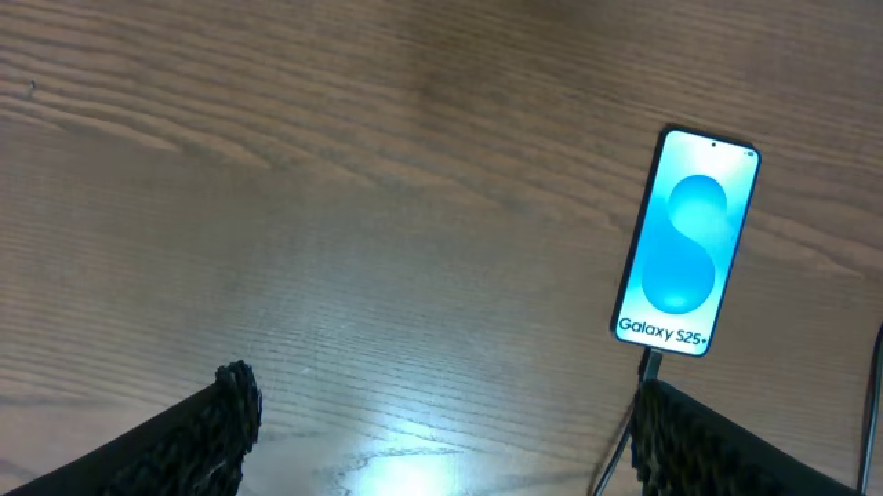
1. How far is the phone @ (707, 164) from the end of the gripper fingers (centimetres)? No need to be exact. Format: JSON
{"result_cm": 30}
